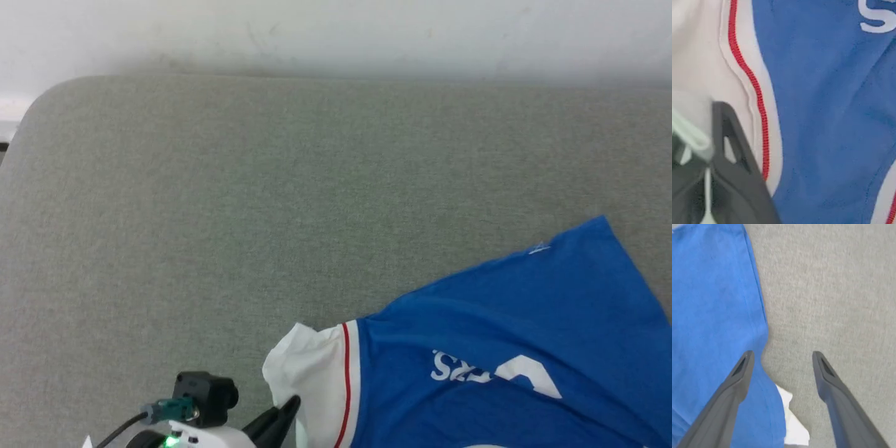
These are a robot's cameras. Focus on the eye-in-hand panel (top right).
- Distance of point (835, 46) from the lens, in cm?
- Roughly 20.9 centimetres
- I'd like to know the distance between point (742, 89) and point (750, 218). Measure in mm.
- Roughly 104 millimetres
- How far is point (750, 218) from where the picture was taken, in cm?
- Roughly 7.1 centimetres
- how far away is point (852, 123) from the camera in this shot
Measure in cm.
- Roughly 21.6 centimetres
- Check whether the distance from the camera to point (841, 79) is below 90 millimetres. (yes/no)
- No
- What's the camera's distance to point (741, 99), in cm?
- Roughly 16.8 centimetres
